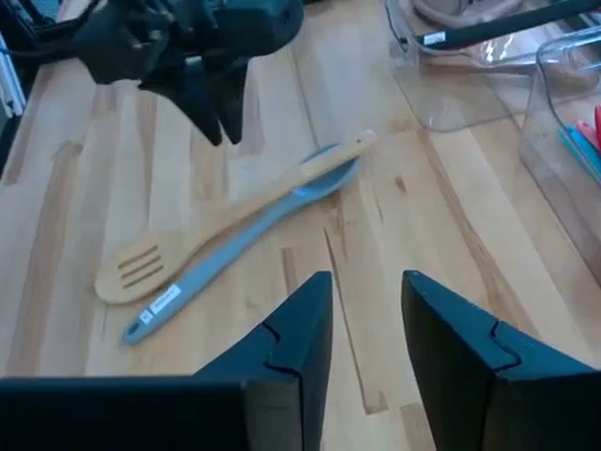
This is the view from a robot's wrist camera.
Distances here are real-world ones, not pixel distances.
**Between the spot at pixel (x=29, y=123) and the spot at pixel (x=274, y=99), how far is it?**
329 millimeters.

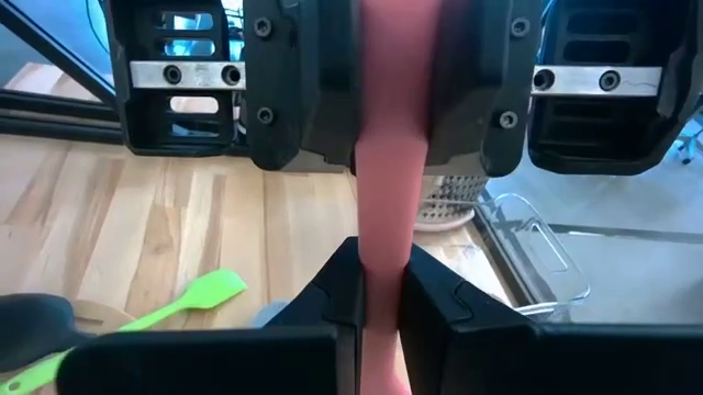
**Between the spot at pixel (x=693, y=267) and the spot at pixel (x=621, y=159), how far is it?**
3134 millimeters.

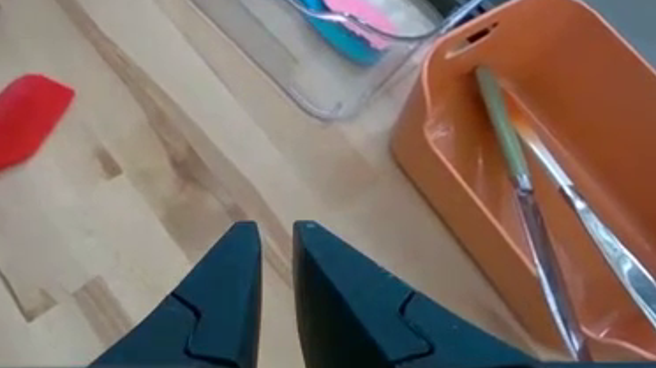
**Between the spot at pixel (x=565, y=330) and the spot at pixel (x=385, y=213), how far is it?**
113 millimeters.

